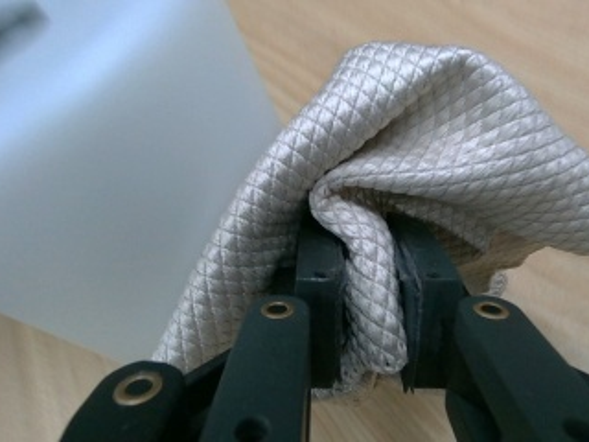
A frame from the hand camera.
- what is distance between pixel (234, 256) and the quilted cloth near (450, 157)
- Just about 0.048 meters.
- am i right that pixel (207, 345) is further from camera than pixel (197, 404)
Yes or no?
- Yes.
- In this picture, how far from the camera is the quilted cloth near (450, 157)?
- 0.076 meters, roughly.
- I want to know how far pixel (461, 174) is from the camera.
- Somewhere near 0.075 meters.
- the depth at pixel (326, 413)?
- That's 0.134 meters.
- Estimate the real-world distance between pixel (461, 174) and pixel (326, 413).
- Around 0.097 meters.
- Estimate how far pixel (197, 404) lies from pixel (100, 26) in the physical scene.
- It's about 0.067 meters.
